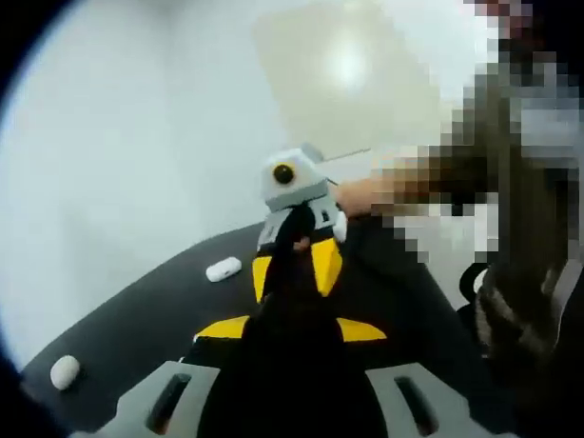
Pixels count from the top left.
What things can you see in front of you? Two small white objects, a grey and yellow device, a dark tabletop, a person, white walls
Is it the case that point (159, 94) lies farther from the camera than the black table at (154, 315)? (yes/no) yes
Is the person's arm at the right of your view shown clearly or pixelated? Pixelated
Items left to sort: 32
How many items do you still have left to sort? 32 items
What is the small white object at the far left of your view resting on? The black surface
